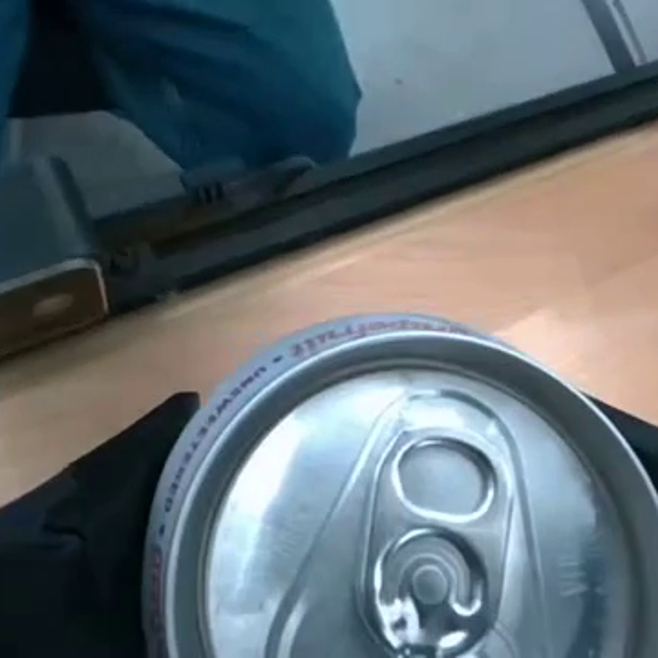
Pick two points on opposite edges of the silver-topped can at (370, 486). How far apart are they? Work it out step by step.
Physical size ≈ 6.0 cm
Edge pixels: (159, 486), (651, 486)
Apparent size = 651 - 159 = 492 px
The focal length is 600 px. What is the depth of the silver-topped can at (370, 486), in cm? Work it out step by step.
Distance = focal length · physical size / apparent size = 600 · 6.0 / 492 = 7.3 cm
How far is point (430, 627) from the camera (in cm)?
6.7
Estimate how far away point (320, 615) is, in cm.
6.6
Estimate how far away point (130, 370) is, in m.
0.175
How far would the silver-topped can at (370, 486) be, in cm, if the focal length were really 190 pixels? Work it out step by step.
Distance = focal length · physical size / apparent size = 190 · 6.0 / 492 = 2.3 cm
